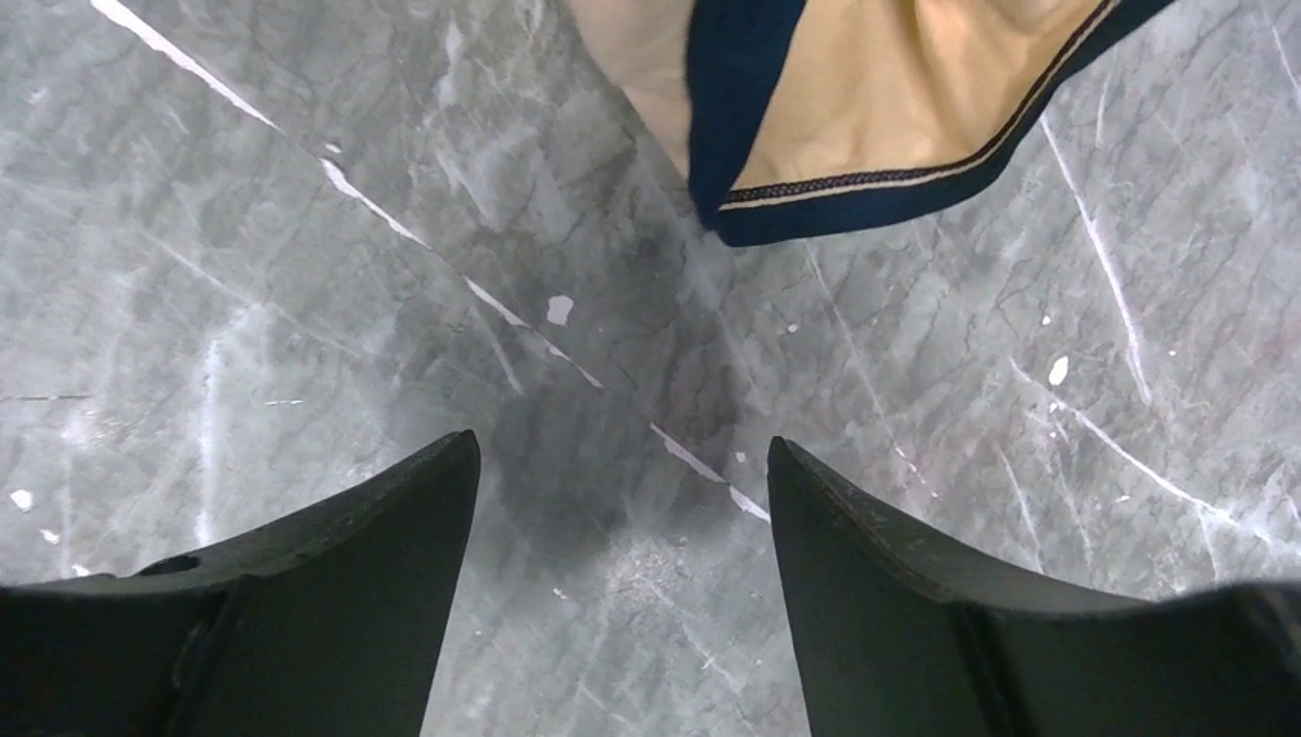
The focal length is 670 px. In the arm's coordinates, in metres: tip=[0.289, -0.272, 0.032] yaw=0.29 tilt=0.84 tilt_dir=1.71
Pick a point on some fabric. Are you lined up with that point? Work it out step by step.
Fabric: pixel (838, 111)
Spot straight below the gripper: (611, 436)
Offset right in the picture ≈ 0.054 m
Offset up in the picture ≈ 0.082 m
Picture right, in the arm's axes = (cos(yaw), sin(yaw)) = (cos(0.29), sin(0.29)) = (0.958, 0.286)
Picture up, in the arm's axes = (-sin(yaw), cos(yaw)) = (-0.286, 0.958)
Move = offset right · picture right + offset up · picture up = 0.054 · (0.958, 0.286) + 0.082 · (-0.286, 0.958) = (0.028, 0.094) m
Target = tip + move = (0.289, -0.272) + (0.028, 0.094) = (0.317, -0.178) m
Length of the move = √(0.028² + 0.094²) = 0.098 m
Lined up (within 0.02 m)? 0.098 ≥ 0.02, so no
